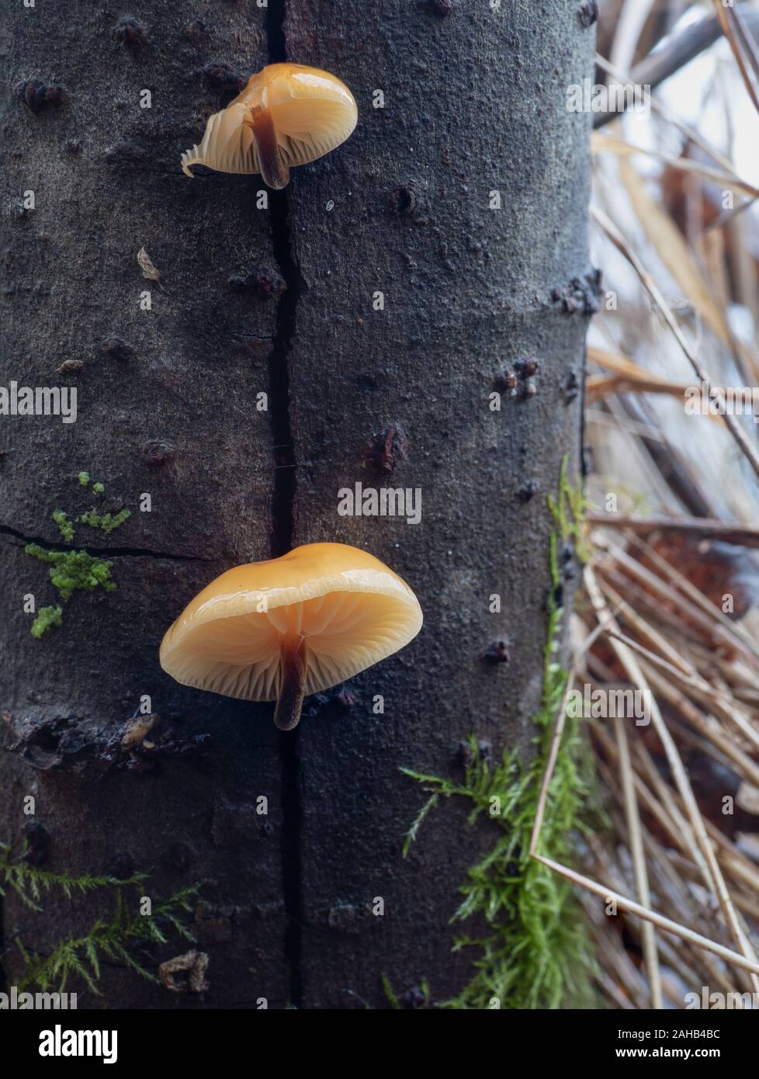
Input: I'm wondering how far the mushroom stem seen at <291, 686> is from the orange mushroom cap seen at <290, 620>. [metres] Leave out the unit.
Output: 0.011
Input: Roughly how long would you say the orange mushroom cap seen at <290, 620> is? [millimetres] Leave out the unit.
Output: 42
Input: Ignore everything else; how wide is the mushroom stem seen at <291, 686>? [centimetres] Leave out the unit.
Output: 0.4
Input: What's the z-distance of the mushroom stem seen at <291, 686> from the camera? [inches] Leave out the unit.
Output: 6.1
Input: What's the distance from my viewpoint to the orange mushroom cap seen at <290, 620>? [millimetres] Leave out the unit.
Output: 158
